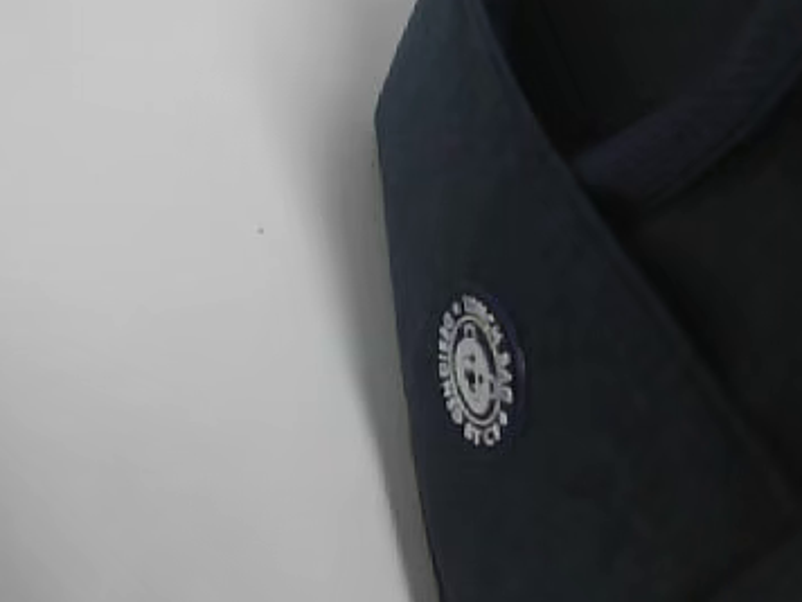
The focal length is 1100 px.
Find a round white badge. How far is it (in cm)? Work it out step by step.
Pixel: (474, 368)
Endpoints: (476, 296), (476, 445)
Size in the image = 445 - 296 = 149 px
Real size ≈ 3.6 cm
Distance from the camera = focal length · real size / size in the image = 1100 · 3.6 / 149 = 26.6 cm
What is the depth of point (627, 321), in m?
0.21
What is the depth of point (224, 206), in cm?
35.8
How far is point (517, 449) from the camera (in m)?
0.25
